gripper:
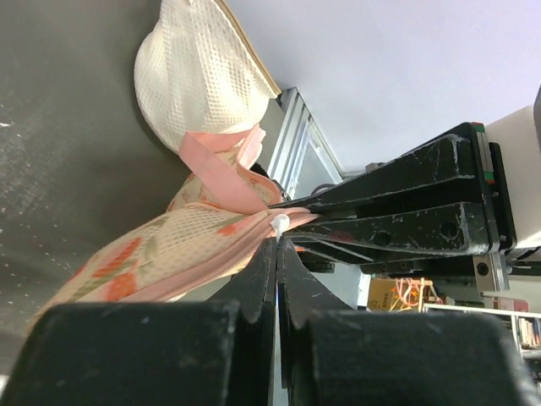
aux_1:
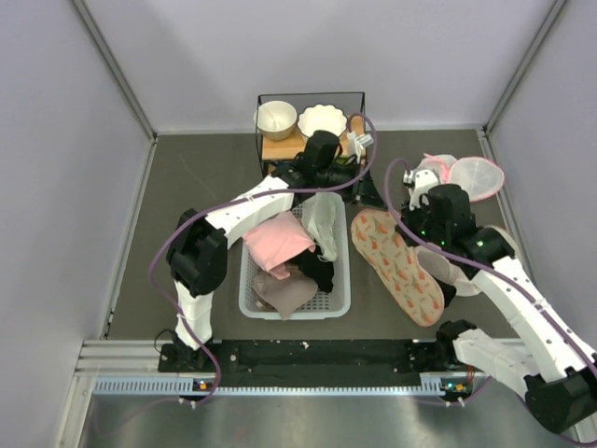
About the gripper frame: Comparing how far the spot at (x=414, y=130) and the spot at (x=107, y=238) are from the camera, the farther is the spot at (x=414, y=130).
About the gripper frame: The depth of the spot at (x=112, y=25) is 333 mm.
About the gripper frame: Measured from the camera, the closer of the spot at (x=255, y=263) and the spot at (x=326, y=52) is the spot at (x=255, y=263).
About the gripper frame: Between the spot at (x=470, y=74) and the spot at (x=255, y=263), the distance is 590 mm.
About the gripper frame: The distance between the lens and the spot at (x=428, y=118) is 646 mm.
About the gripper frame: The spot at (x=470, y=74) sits 539 mm from the camera.
